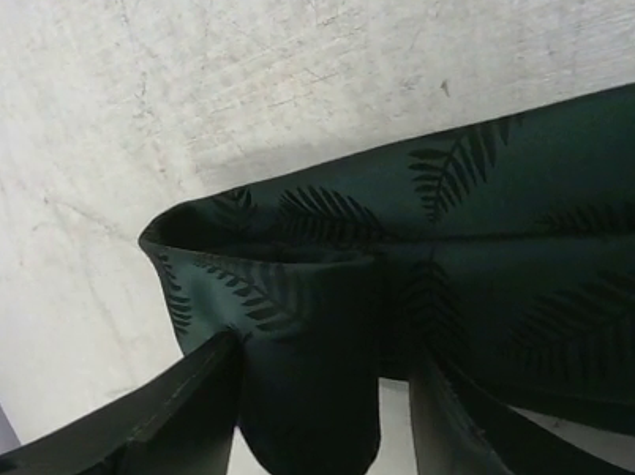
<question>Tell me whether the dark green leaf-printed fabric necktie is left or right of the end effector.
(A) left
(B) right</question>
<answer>B</answer>
